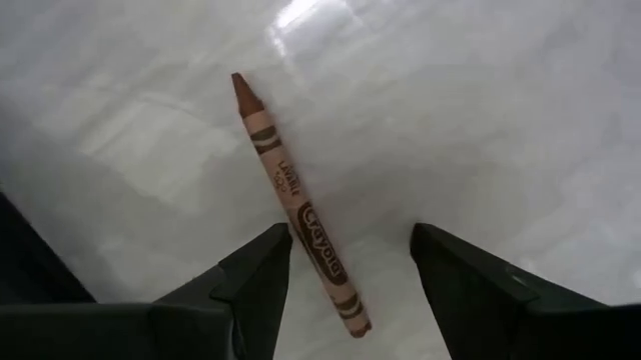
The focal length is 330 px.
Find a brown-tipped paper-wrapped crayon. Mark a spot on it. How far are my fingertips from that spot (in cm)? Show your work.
Where the fingertips would meet: pixel (353, 239), depth ≈ 11.0 cm
Brown-tipped paper-wrapped crayon: pixel (256, 120), depth ≈ 9.5 cm
Forward = object depth - fingertip depth = 9.5 - 11.0 = -1.5 cm
Right of the fingertips ≈ -3.0 cm
Down from the fingertips ≈ -3.7 cm
Total distance = √(forward² + right² + down²) = √((-1.5)² + (-3.0)² + (-3.7)²) = 5.0 cm
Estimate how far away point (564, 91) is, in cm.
9.0
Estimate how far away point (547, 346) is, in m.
0.051
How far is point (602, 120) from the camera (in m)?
0.090
